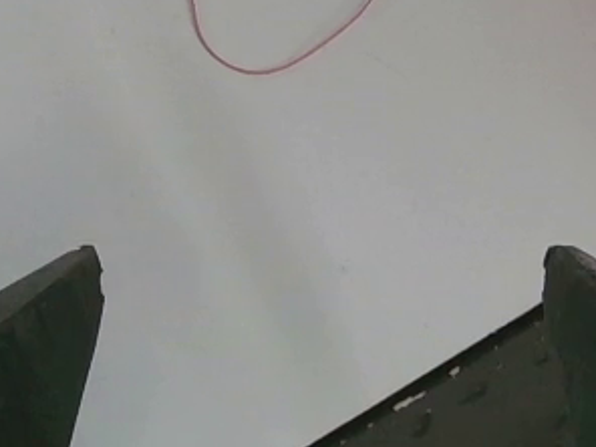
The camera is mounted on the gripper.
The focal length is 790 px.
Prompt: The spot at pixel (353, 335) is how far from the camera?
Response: 35 centimeters

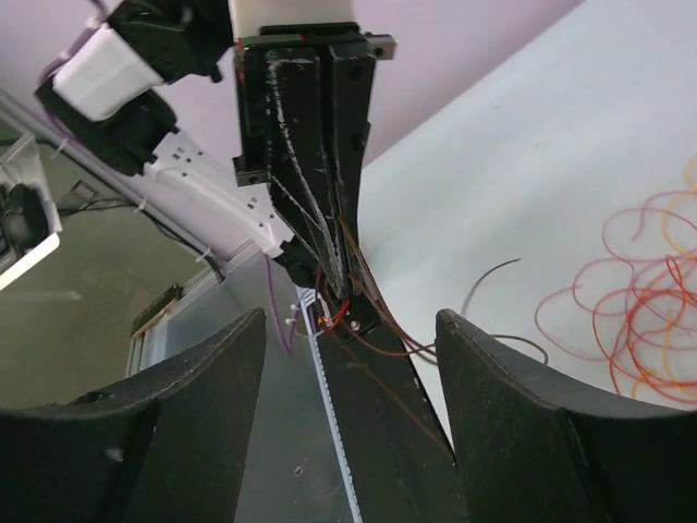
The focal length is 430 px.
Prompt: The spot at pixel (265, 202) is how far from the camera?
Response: 55 centimeters

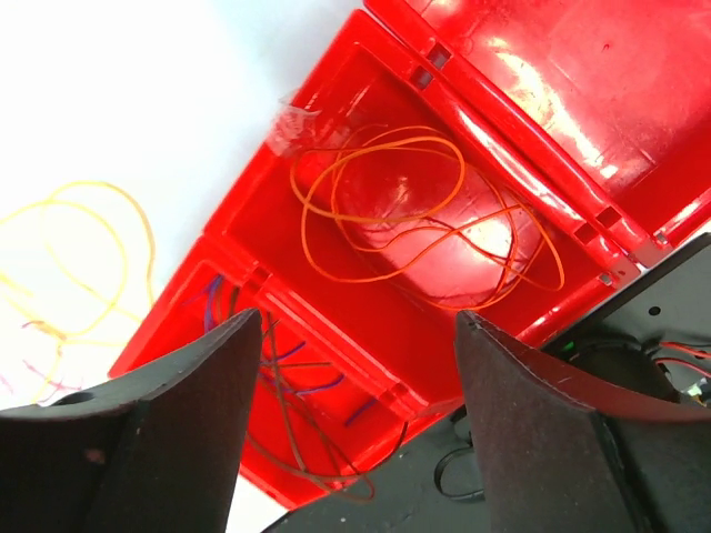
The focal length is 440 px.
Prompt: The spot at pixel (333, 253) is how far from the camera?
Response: 26 centimeters

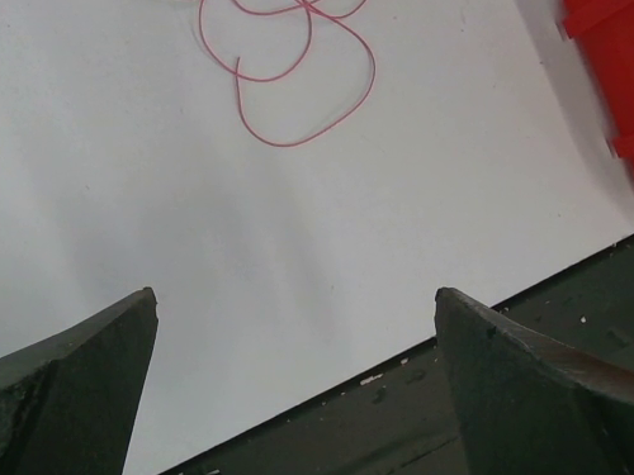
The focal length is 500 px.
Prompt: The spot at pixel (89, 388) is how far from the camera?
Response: 10 centimeters

